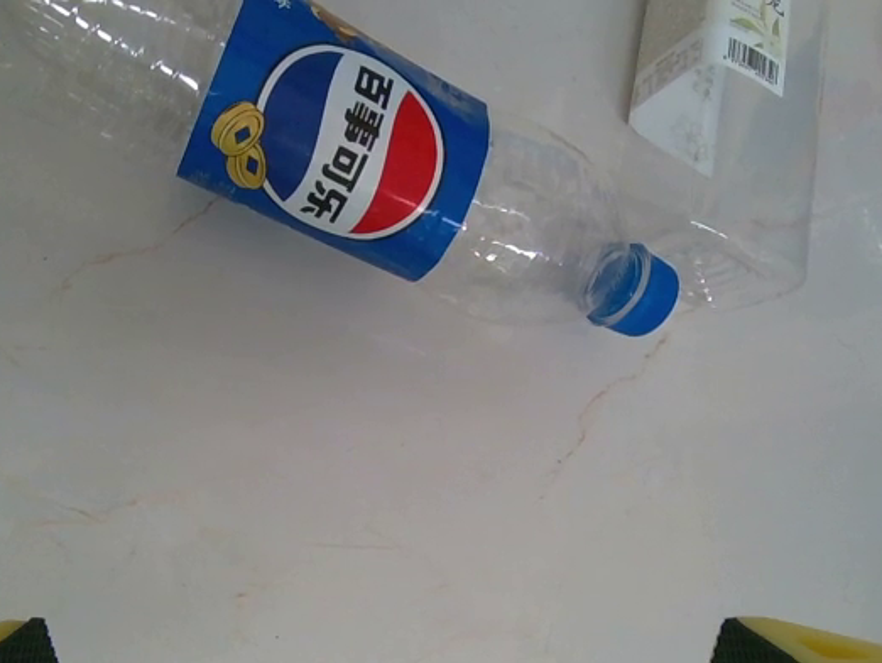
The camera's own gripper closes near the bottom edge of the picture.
Laterally, the cap lies away from the gripper tips by 0.089 m to the right.
Laterally, the blue Pepsi label lies away from the gripper tips by 0.013 m to the left.
Laterally, the blue-labelled bottle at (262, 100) lies away from the gripper tips by 0.029 m to the left.
